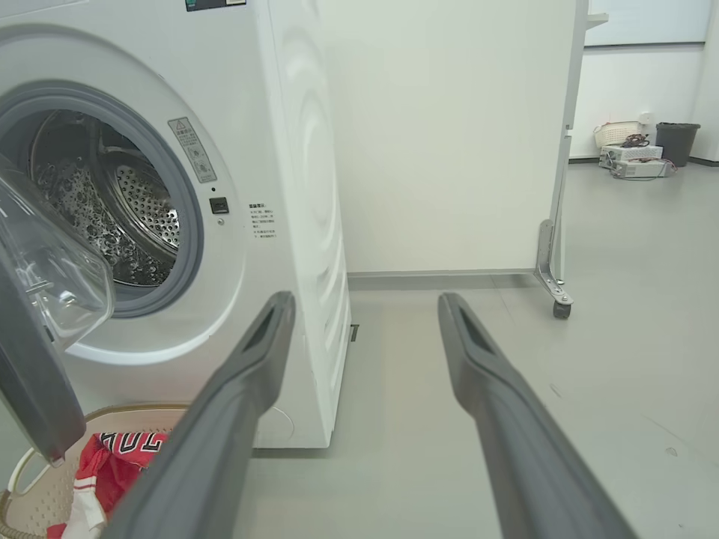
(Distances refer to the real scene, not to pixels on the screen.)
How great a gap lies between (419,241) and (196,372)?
695 millimetres

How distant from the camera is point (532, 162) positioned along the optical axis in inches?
35.79

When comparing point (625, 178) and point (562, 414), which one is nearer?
point (562, 414)

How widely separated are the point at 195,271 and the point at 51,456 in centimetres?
25.4

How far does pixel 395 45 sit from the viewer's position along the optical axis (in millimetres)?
825

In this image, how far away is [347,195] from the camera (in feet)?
3.31

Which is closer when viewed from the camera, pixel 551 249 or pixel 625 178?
pixel 551 249

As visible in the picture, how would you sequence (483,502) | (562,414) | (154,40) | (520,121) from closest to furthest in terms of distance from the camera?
(154,40)
(483,502)
(562,414)
(520,121)

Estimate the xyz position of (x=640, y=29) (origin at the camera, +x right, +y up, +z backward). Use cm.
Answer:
(179.9, 153.7, -230.4)

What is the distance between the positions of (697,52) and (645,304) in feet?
8.02

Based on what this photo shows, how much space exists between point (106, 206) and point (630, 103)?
3126 millimetres

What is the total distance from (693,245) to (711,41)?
6.322 ft

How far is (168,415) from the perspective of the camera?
55.8 centimetres

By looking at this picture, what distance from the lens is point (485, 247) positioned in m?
1.03

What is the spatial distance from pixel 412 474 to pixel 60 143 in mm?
755

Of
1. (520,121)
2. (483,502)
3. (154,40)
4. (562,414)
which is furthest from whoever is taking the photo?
(520,121)

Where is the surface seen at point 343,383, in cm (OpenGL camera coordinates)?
(-3.5, -23.8, -77.4)

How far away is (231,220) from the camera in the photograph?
443 millimetres

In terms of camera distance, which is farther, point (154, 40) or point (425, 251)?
point (425, 251)

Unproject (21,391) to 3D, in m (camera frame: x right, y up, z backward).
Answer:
(-0.224, -0.081, -0.232)

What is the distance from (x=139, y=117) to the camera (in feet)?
1.30

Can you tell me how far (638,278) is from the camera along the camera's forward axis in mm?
1100

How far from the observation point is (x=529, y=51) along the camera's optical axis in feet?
2.62
